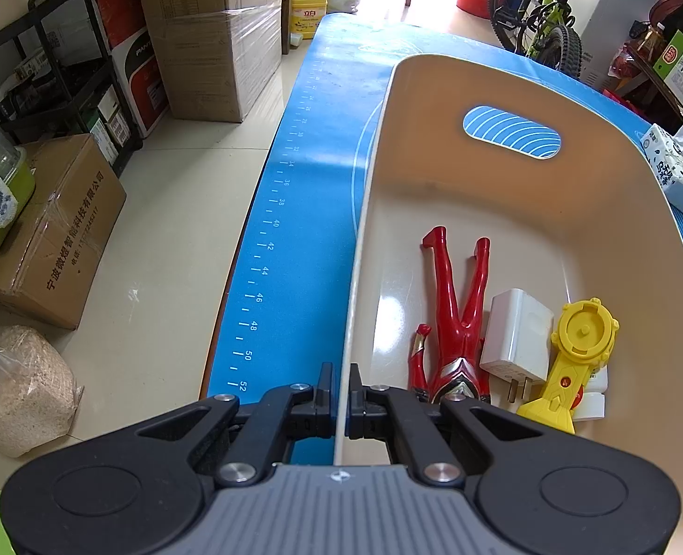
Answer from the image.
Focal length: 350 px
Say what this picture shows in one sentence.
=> A black gripper is positioned at the wall of a beige plastic bin holding a few small items, on a blue mat marked with a ruler scale.
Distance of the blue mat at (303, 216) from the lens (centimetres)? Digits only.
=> 26.1
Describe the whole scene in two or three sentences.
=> A beige bin with an oval handle hole sits on a blue mat, holding a red toy figure part, a white plug charger, a yellow plastic piece and some small white items. A black two-jawed gripper reaches in from the bottom, with its jaws on either side of the bin's near wall. Around the table are cardboard boxes, a black shelf, a bag on the tiled floor and part of a bicycle in the background.
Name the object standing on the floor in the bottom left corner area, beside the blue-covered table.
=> It is a clear plastic bag filled with pale, grainy material.
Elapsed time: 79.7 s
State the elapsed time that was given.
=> The elapsed time is 79.7 s.
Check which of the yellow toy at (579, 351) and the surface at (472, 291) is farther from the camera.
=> surface at (472, 291)
